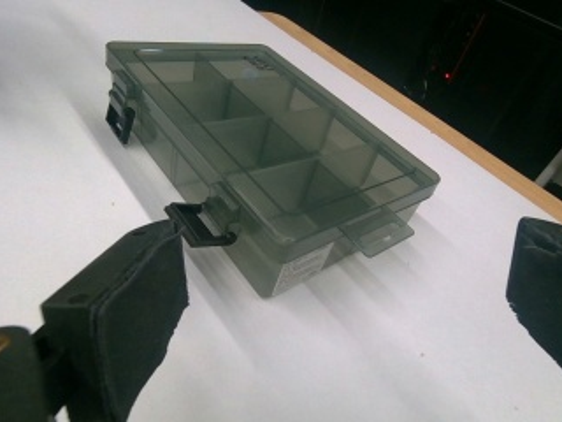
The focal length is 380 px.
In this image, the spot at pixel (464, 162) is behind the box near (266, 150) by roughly 11.0 centimeters.
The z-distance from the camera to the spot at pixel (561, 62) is 135.2 centimeters.
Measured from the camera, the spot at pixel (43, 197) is 20.9 centimeters away.
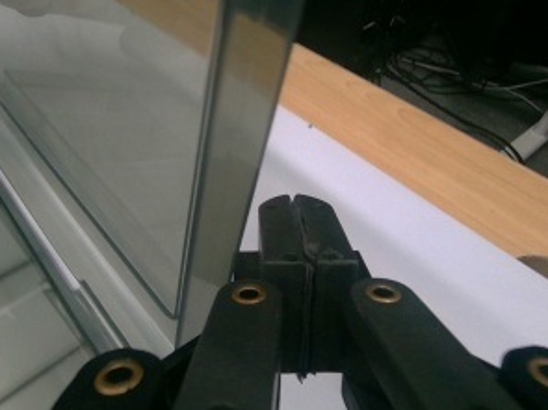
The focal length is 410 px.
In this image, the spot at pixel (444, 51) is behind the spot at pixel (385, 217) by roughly 154.5 centimeters.
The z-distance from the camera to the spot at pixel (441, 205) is 24.0 centimeters.
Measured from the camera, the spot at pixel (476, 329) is 16.7 centimeters away.
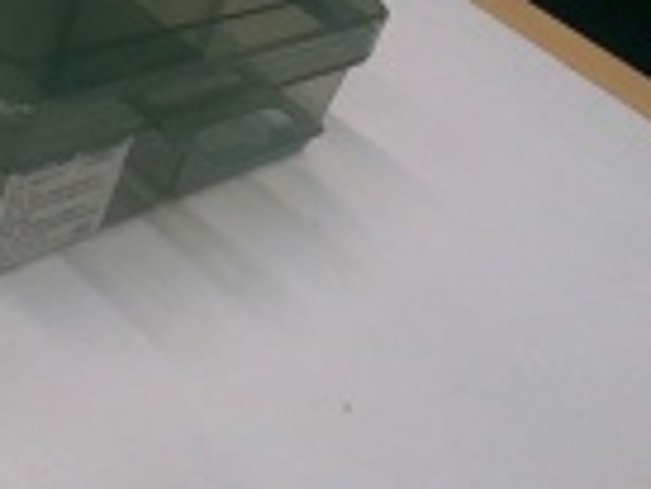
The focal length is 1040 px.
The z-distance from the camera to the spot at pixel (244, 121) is 23.3 centimeters.
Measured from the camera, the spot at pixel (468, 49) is 40.4 centimeters away.
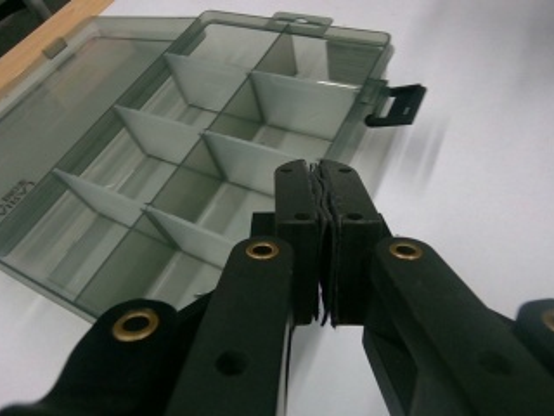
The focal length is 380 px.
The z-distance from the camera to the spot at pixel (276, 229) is 8.4 centimeters.
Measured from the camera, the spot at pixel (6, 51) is 170.1 centimeters away.
